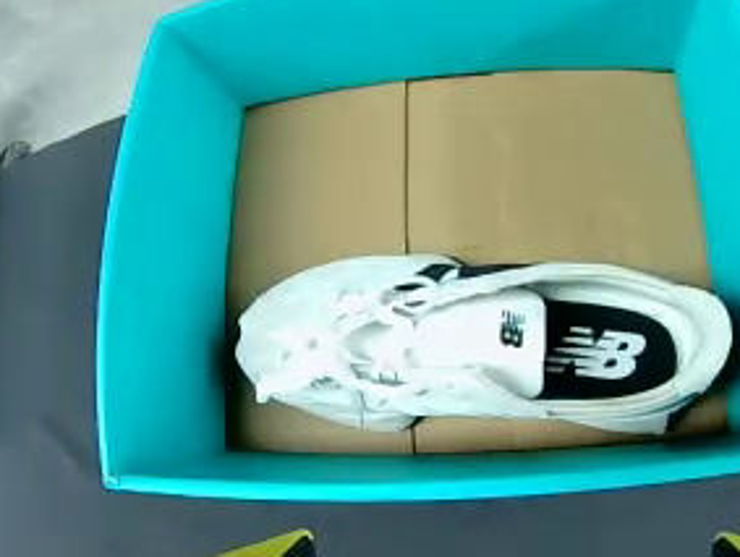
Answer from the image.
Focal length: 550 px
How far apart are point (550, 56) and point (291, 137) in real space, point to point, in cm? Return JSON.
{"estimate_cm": 20.9}
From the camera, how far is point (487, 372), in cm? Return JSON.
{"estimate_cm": 25.8}
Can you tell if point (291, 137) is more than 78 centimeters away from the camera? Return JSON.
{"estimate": false}
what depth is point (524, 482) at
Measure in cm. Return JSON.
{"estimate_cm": 20.4}
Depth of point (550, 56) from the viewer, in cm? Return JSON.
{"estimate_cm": 37.1}
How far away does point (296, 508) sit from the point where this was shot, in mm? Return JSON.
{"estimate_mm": 371}
